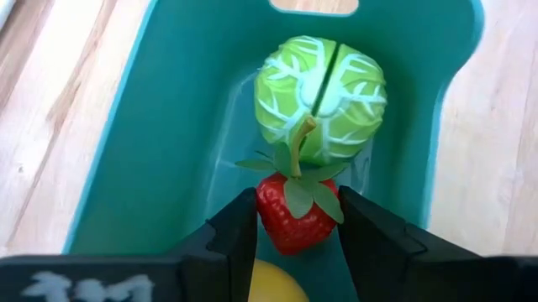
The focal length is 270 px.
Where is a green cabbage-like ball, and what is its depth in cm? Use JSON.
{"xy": [346, 110], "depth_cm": 9.4}
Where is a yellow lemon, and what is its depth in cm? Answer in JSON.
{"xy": [275, 288], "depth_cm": 9.2}
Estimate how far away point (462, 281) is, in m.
0.04
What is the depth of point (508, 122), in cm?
12.4
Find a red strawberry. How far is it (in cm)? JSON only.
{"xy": [296, 233], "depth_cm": 9.1}
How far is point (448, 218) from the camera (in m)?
0.12
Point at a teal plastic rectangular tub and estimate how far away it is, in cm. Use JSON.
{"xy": [165, 179], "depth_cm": 12.0}
